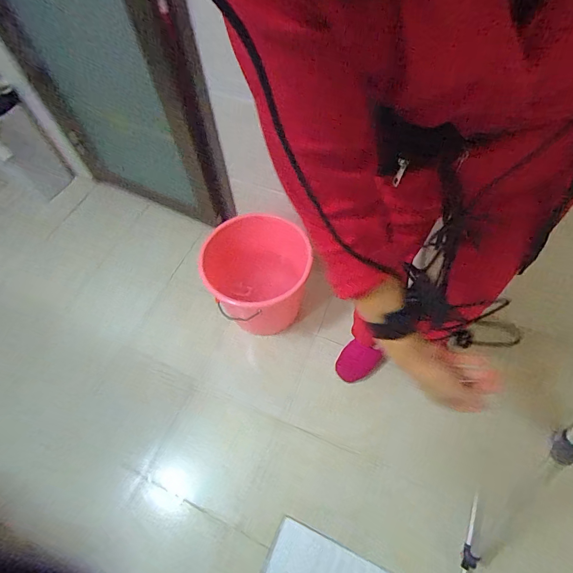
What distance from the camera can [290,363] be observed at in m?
1.121

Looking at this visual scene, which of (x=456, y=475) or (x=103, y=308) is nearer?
(x=456, y=475)

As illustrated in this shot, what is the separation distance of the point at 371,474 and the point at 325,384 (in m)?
0.269

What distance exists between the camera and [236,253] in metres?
1.078

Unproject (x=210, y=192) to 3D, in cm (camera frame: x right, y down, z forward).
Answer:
(-26.2, -32.4, 119.5)

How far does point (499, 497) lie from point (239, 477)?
0.674m

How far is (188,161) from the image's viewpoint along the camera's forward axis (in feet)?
3.586

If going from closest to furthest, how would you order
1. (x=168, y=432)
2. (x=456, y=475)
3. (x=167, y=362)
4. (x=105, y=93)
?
(x=105, y=93), (x=456, y=475), (x=168, y=432), (x=167, y=362)

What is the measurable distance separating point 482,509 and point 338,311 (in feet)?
2.096

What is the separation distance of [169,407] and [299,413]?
40.0 centimetres

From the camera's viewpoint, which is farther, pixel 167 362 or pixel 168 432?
pixel 167 362

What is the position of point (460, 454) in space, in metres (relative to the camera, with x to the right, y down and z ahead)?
(0.462, 0.448, 0.921)

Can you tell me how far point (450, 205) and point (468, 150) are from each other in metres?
0.068

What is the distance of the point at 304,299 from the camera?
1182 millimetres

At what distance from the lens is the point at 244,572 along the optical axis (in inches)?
33.16

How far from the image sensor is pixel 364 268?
14.22 inches

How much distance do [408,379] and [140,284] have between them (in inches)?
38.36

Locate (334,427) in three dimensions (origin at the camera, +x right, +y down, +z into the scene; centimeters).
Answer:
(14.0, 41.4, 101.5)

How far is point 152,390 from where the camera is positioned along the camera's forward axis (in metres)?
1.083

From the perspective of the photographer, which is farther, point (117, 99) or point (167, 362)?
point (167, 362)

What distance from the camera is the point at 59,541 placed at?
0.944 m

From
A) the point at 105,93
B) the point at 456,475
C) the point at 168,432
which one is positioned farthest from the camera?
the point at 168,432

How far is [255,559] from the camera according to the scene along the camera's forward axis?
859 mm
